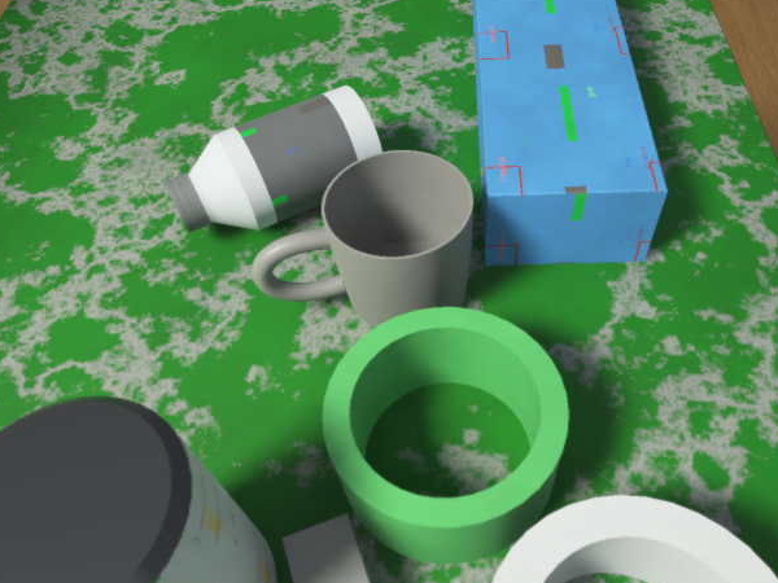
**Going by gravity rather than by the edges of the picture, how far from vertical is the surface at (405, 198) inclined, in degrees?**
around 3 degrees

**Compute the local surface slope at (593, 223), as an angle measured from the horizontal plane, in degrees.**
around 90 degrees

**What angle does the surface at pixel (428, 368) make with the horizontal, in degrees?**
around 90 degrees

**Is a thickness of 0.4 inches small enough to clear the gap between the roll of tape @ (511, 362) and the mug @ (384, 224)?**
yes

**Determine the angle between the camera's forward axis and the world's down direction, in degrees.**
around 38 degrees

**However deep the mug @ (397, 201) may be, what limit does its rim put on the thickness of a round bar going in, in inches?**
around 2.7 inches

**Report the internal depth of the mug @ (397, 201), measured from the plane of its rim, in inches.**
around 2.4 inches

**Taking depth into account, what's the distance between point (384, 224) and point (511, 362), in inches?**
around 4.8 inches

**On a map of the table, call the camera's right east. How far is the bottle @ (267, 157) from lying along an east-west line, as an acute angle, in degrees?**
around 27 degrees

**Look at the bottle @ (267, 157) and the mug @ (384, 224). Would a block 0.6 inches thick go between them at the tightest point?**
yes

